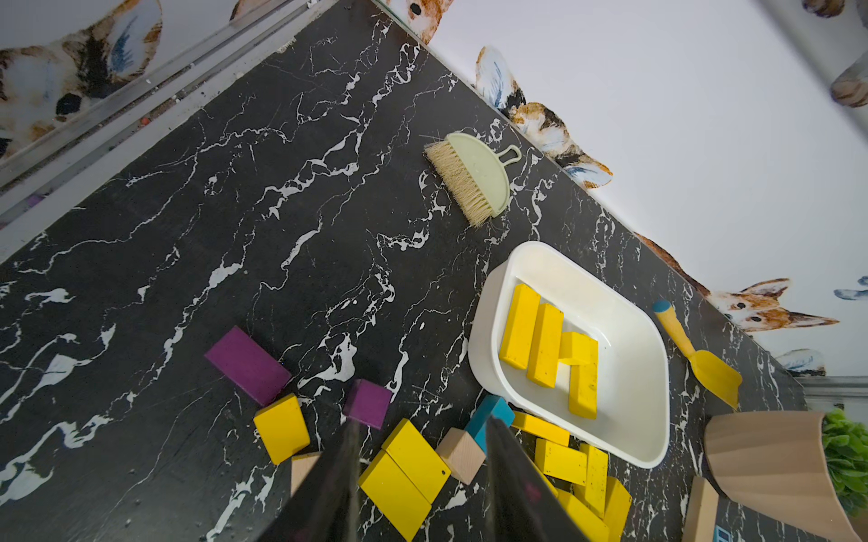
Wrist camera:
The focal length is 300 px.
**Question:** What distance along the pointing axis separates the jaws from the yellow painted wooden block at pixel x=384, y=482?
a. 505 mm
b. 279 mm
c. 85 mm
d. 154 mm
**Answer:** c.

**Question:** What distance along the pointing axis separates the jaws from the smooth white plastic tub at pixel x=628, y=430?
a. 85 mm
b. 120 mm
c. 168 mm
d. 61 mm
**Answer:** c.

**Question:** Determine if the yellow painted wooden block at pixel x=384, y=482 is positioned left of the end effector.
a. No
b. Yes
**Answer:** b.

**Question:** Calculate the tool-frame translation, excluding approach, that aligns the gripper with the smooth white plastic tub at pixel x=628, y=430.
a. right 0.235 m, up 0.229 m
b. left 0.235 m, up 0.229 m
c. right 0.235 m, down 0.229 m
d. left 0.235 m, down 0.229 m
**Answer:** c.

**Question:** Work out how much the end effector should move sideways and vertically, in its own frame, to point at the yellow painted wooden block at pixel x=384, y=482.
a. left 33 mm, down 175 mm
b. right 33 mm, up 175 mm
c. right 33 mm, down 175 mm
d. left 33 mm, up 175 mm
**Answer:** a.

